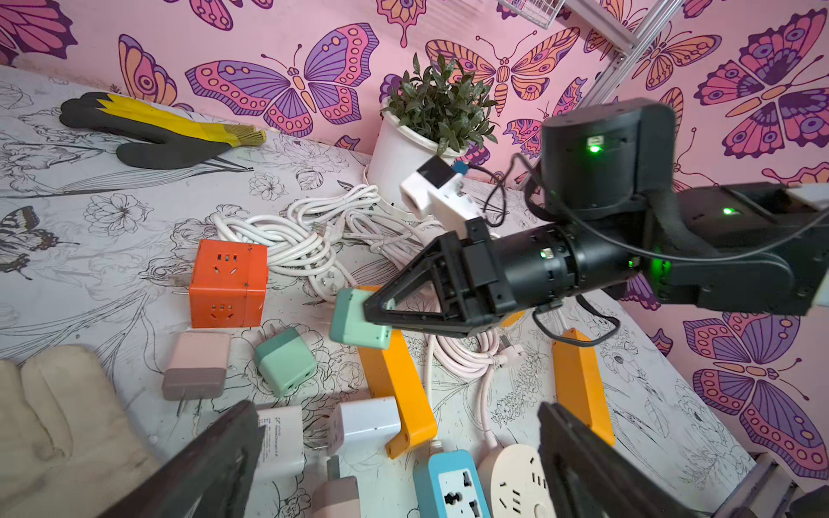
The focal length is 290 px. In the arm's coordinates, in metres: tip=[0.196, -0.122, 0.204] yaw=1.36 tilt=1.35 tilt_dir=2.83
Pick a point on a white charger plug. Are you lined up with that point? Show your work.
White charger plug: pixel (364, 423)
Going straight down, the gripper lands: below the picture
Offset right in the picture ≈ 0.032 m
Offset up in the picture ≈ 0.054 m
Picture right, in the arm's axes = (cos(yaw), sin(yaw)) = (cos(1.36), sin(1.36)) = (0.209, 0.978)
Picture up, in the arm's axes = (-sin(yaw), cos(yaw)) = (-0.978, 0.209)
Move = offset right × picture right + offset up × picture up = 0.032 × (0.209, 0.978) + 0.054 × (-0.978, 0.209) = (-0.046, 0.043) m
Target = tip + move = (0.196, -0.122) + (-0.046, 0.043) = (0.150, -0.079) m
Length of the move = √((-0.046)² + 0.043²) = 0.063 m
Lined up (within 0.02 m)? 0.063 ≥ 0.02, so no
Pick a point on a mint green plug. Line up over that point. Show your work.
Mint green plug: pixel (283, 358)
Going straight down, the gripper lands: below the picture
Offset right in the picture ≈ -0.041 m
Offset up in the picture ≈ 0.103 m
Picture right, in the arm's axes = (cos(yaw), sin(yaw)) = (cos(1.36), sin(1.36)) = (0.209, 0.978)
Picture up, in the arm's axes = (-sin(yaw), cos(yaw)) = (-0.978, 0.209)
Move = offset right × picture right + offset up × picture up = -0.041 × (0.209, 0.978) + 0.103 × (-0.978, 0.209) = (-0.109, -0.019) m
Target = tip + move = (0.196, -0.122) + (-0.109, -0.019) = (0.087, -0.141) m
Length of the move = √((-0.109)² + (-0.019)²) = 0.111 m
Lined up before moving (within 0.02 m)? 0.111 ≥ 0.02, so no
